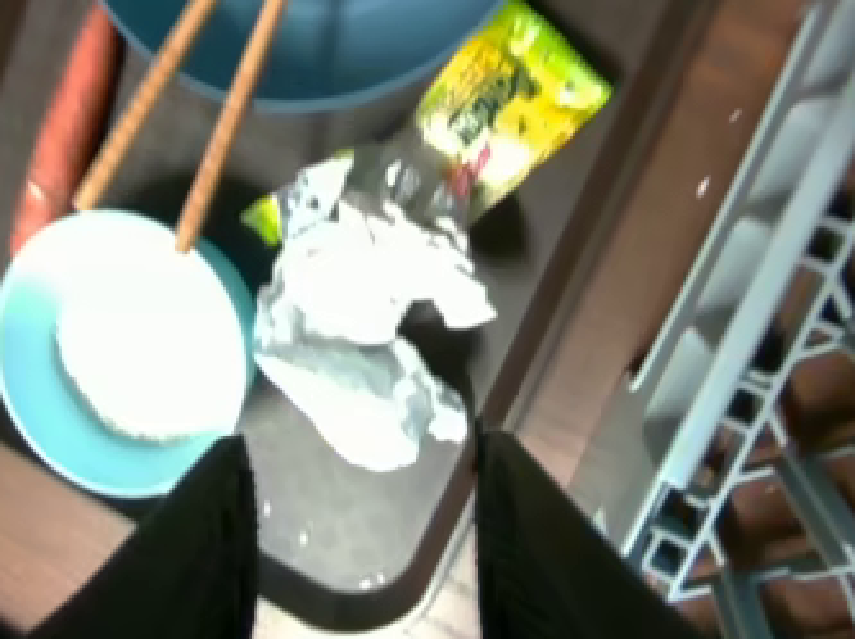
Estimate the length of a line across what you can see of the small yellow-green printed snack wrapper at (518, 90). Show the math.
Physical size ≈ 6.4 cm
Endpoints: (447, 158), (568, 43)
Size in pixels = √((568 - 447)² + (158 - 43)²) = 167 px
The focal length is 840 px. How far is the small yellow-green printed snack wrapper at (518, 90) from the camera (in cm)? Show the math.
Depth = focal length · physical size / size in pixels = 840 · 6.4 / 167 = 32.2 cm
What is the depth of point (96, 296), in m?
0.376
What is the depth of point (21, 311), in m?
0.366
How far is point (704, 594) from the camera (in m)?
0.325
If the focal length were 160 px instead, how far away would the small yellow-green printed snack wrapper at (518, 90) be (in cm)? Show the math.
Depth = focal length · physical size / size in pixels = 160 · 6.4 / 167 = 6.1 cm
